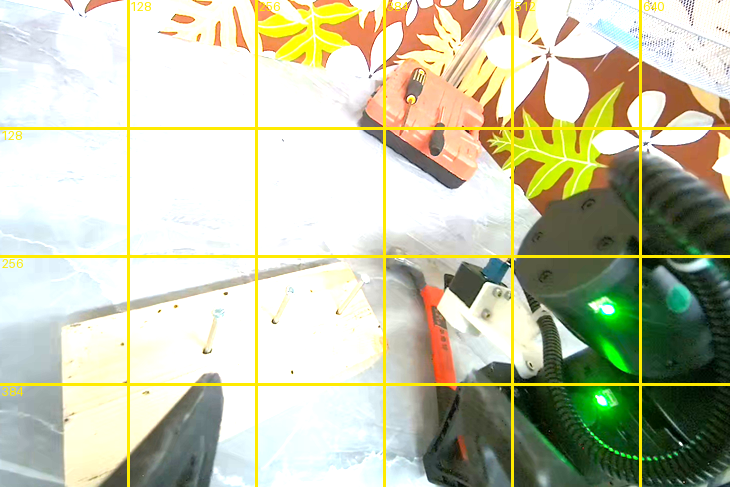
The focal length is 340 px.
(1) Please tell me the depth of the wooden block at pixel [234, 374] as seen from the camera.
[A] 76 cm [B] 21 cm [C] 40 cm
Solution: [B]
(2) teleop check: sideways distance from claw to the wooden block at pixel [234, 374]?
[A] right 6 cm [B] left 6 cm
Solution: [B]
